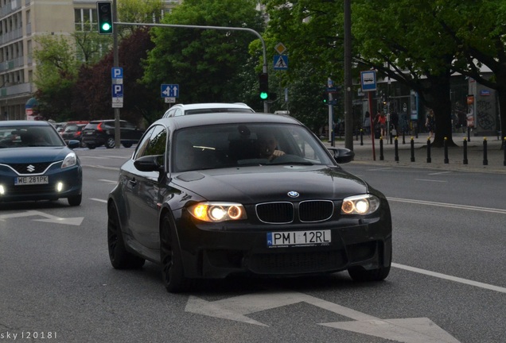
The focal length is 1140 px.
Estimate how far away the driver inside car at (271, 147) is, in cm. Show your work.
Edge pixels: (270, 132), (270, 160)
Physical size ≈ 24.2 cm
Size in the image = 160 - 132 = 28 px
Distance from the camera = focal length · physical size / size in the image = 1140 · 24.2 / 28 = 985.3 cm
